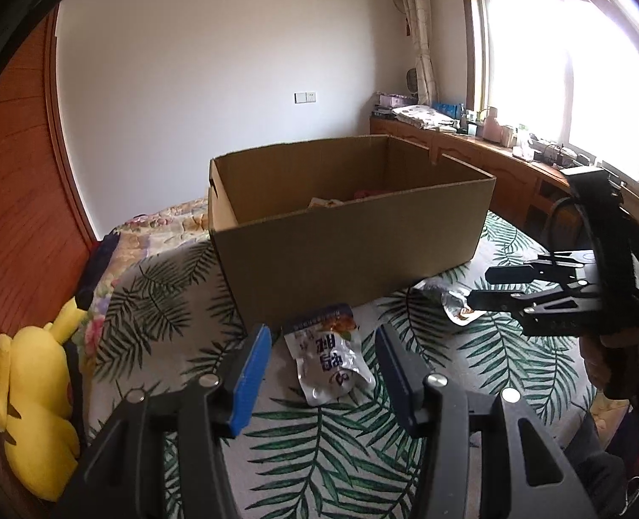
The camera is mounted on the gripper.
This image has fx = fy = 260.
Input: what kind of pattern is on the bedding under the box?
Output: it has green palm or fern-like leaves on a pale grey background.
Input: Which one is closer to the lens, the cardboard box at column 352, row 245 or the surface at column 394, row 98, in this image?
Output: It's the cardboard box at column 352, row 245.
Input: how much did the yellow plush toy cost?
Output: i can't tell what it cost from a photo.
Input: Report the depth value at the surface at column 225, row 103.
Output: About 153.5 cm.
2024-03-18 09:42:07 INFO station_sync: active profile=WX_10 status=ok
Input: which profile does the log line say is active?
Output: the active profile is WX_10.
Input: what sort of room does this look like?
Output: it looks like a bedroom, with a bed and a bright window on the right.
